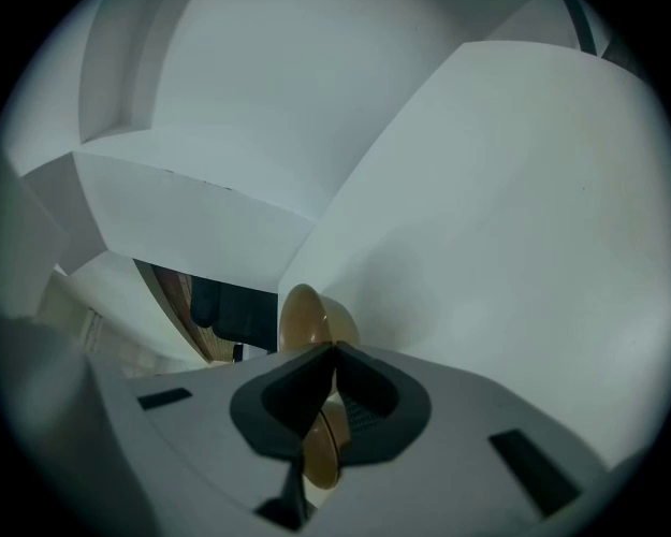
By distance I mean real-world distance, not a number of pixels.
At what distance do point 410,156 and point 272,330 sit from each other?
0.930 m

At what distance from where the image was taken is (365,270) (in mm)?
211

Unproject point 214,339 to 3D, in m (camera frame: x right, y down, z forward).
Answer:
(-1.698, 1.018, 1.857)

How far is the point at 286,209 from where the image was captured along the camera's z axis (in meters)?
0.343

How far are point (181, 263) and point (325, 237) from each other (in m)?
0.511

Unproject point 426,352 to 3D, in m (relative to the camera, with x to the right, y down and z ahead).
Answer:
(0.078, 0.073, 0.120)

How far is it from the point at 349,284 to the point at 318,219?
21.6 centimetres

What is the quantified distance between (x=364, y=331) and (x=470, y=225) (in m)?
0.156

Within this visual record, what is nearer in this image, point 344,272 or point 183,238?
point 344,272

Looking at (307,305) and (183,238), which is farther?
(183,238)

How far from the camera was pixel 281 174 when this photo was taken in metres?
0.307

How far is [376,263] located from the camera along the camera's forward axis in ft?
0.646

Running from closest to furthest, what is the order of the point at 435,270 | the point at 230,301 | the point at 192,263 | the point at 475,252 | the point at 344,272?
the point at 475,252, the point at 435,270, the point at 344,272, the point at 192,263, the point at 230,301

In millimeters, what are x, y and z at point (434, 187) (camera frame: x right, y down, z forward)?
(105, -85, 145)

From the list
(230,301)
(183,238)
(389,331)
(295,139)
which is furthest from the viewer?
(230,301)

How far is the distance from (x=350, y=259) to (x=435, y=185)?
14.9 centimetres

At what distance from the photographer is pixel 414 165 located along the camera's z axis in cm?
17.1

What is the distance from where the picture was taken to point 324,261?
0.309 metres

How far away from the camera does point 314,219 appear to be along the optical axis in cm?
38.1

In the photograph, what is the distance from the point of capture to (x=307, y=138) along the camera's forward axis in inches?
11.07

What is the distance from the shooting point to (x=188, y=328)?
1.429 meters

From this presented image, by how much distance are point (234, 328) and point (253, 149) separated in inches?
34.41
